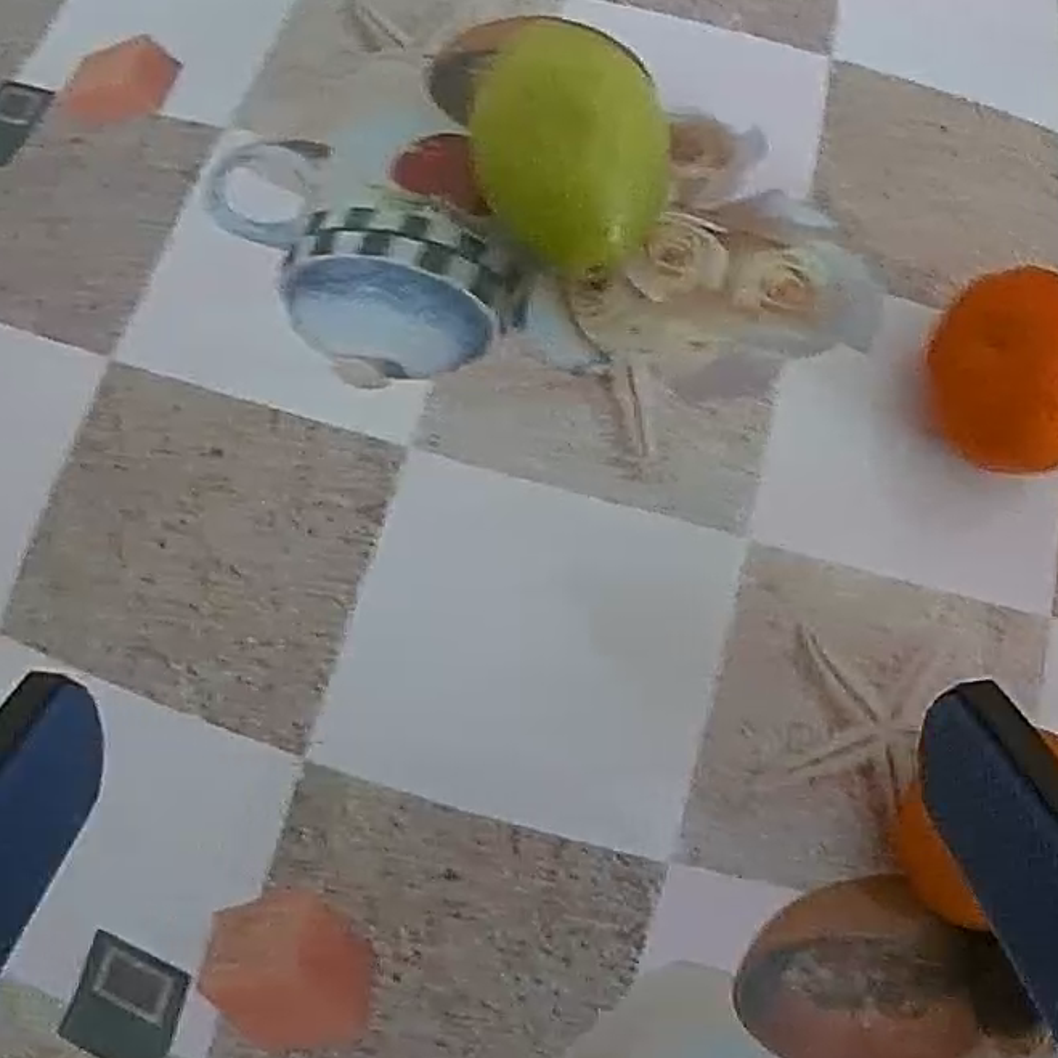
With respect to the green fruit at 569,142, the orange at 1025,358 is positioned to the right in the frame.
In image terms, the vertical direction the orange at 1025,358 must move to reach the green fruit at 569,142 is up.
